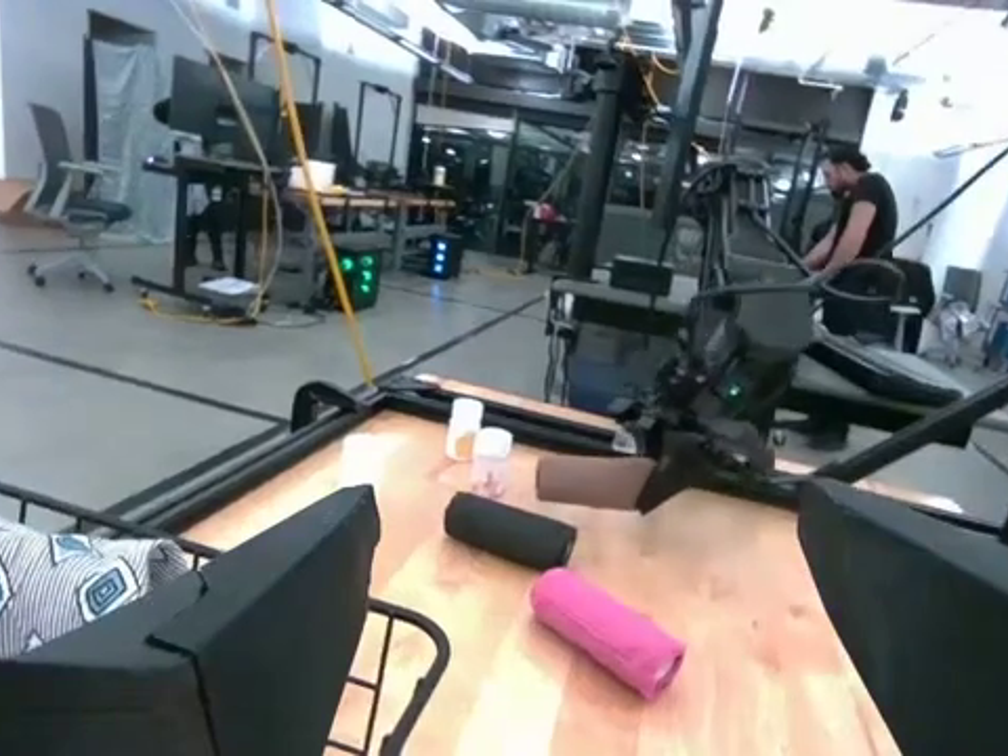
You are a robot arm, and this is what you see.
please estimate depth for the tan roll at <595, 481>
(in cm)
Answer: 60.8 centimetres
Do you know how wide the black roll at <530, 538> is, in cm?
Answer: 3.9 centimetres
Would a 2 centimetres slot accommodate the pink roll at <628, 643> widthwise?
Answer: No
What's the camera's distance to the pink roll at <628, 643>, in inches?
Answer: 16.5 inches
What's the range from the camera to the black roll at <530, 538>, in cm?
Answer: 53.4 centimetres
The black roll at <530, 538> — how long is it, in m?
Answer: 0.105 metres
